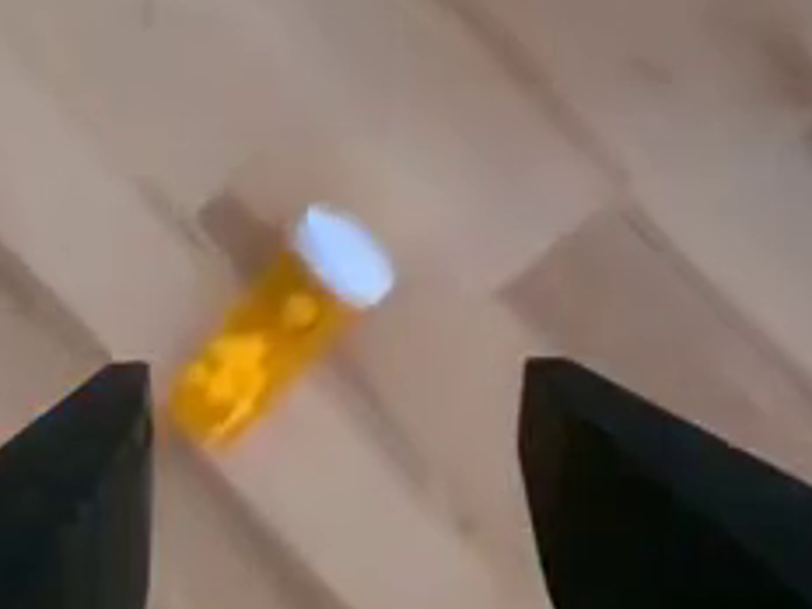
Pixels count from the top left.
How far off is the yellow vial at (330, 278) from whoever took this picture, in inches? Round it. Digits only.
11
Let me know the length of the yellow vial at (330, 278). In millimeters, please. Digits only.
69
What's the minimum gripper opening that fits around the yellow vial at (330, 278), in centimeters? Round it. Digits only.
2
